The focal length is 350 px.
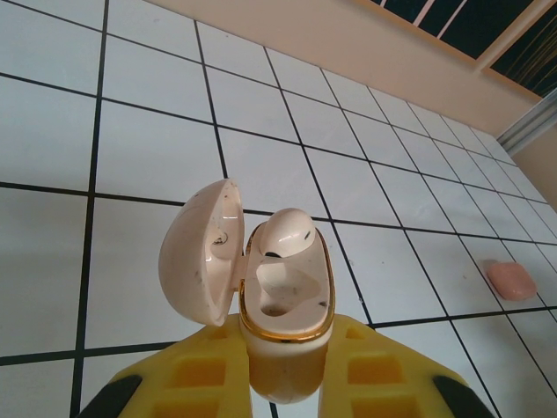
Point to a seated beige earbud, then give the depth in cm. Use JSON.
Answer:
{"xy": [287, 232], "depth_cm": 8.8}

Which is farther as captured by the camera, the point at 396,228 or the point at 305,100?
the point at 305,100

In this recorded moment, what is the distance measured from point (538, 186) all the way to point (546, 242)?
0.885 feet

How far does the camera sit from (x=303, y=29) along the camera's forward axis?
0.485m

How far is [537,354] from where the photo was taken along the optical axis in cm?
35.3

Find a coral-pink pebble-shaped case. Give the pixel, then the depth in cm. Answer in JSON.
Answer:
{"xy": [511, 280], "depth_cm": 38.3}

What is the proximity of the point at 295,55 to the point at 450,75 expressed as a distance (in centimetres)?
30.0

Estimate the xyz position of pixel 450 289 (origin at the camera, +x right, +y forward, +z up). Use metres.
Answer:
(0.175, 0.351, -0.081)

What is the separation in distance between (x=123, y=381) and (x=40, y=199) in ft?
0.613

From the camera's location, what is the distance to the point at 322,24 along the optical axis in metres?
0.486

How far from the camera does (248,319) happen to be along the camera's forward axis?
0.243 feet

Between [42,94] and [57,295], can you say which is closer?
[57,295]

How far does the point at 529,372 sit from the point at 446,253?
0.131 meters

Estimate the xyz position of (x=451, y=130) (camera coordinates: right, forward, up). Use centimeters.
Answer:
(33.2, 66.6, 15.0)

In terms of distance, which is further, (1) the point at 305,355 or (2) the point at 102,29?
(2) the point at 102,29

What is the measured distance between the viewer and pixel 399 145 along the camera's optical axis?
0.504m

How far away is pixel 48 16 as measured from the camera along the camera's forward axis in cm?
30.9

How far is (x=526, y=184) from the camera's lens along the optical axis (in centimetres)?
69.0

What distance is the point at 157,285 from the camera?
20.7cm
